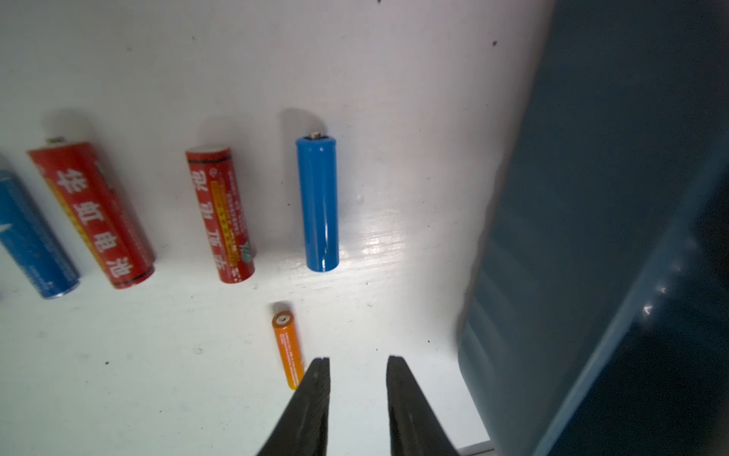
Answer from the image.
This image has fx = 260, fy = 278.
<question>I want to know how far the blue battery seen at column 315, row 146 is from the camera. [cm]</question>
<answer>It's about 8.3 cm away.</answer>
<question>Determine the length of the blue battery seen at column 315, row 146. [cm]</question>
<answer>4.9 cm, roughly.</answer>
<question>Ignore everything else; how wide is the blue battery seen at column 315, row 146, in cm?</question>
<answer>Best guess: 1.3 cm.</answer>
